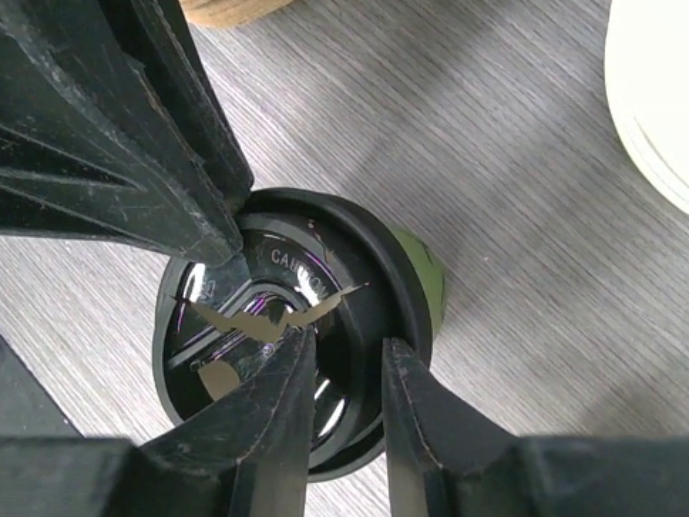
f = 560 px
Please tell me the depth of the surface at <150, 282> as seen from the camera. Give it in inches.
12.4 in.

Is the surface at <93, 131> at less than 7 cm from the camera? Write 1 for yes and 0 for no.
0

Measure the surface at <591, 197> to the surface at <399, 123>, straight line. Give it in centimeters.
9.1 cm.

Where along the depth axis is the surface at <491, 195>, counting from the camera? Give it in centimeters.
24.7 cm.

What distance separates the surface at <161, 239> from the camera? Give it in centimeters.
14.0 cm.

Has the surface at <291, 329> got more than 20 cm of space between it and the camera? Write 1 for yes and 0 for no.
0

